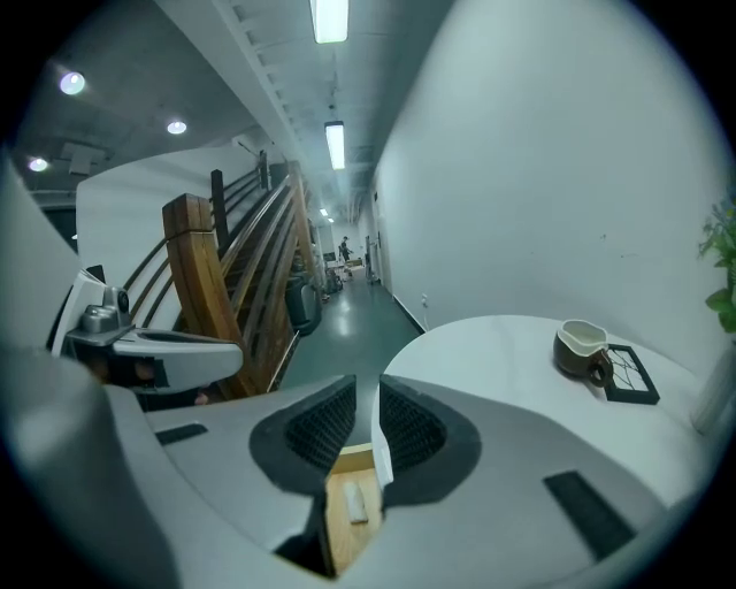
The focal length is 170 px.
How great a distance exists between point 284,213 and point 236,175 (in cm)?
208.2

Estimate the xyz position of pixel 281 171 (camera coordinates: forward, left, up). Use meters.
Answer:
(3.424, 2.038, 2.879)

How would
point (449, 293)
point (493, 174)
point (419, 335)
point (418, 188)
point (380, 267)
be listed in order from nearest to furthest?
point (493, 174)
point (449, 293)
point (418, 188)
point (419, 335)
point (380, 267)

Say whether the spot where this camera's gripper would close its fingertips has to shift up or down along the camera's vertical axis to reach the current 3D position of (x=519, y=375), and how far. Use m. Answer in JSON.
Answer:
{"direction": "down", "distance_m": 0.083}

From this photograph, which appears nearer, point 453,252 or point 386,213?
point 453,252

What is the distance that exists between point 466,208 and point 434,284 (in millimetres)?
642

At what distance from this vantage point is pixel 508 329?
0.332 metres

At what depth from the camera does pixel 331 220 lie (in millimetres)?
4167

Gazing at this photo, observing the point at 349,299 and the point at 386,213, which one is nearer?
the point at 386,213

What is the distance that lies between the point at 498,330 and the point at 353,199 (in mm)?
4469

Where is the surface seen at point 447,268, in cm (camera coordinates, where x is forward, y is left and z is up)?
(104.5, -52.1, 15.1)

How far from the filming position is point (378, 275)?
12.740ft

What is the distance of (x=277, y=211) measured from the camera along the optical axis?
1.560 metres

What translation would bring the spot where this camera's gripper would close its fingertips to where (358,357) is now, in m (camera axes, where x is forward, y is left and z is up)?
(1.403, 0.067, -0.534)

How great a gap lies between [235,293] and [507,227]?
133.0 centimetres

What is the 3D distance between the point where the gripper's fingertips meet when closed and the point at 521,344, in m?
0.368

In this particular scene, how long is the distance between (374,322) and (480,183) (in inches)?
70.77

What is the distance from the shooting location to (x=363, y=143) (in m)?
2.335

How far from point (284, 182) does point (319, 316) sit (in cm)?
177.5

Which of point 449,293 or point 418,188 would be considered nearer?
point 449,293

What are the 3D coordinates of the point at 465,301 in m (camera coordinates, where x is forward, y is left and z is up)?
(0.905, -0.559, -0.056)

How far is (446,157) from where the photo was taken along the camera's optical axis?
779 millimetres

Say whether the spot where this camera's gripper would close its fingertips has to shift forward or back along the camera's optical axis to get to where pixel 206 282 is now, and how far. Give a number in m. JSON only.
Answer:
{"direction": "forward", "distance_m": 0.436}

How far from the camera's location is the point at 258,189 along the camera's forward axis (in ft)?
11.261

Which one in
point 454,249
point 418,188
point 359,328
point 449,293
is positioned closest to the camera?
point 454,249

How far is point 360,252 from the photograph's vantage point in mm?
4547

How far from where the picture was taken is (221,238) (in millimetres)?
2252
